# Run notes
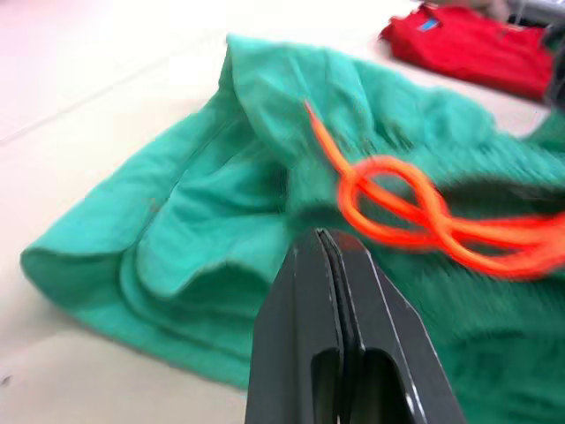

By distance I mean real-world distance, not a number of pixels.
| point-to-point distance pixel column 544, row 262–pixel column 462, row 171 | 4 centimetres |
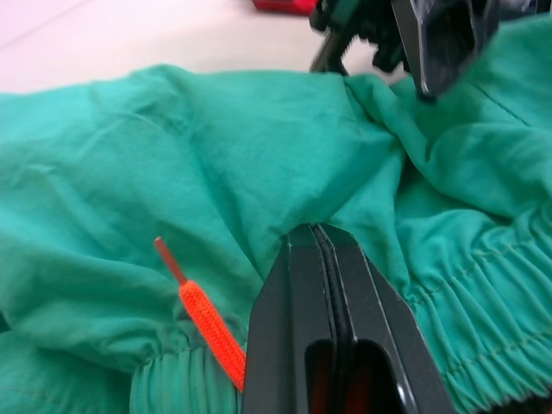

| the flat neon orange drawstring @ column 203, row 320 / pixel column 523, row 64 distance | 13 centimetres |
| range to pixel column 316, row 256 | 7 centimetres |
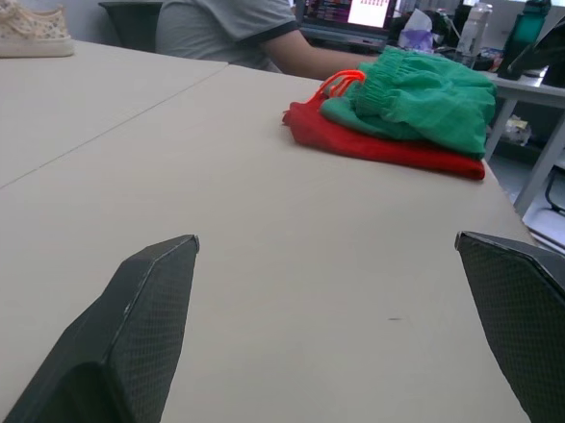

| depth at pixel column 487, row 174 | 40 centimetres |
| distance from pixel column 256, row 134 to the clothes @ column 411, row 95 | 17 centimetres |
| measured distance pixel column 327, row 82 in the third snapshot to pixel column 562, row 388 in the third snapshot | 45 centimetres |
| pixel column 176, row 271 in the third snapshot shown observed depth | 9 centimetres |
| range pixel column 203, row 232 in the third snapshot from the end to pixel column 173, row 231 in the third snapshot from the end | 1 centimetre |
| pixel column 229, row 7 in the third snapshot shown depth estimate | 88 centimetres |
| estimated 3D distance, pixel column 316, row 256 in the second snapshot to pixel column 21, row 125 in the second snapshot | 10 centimetres |
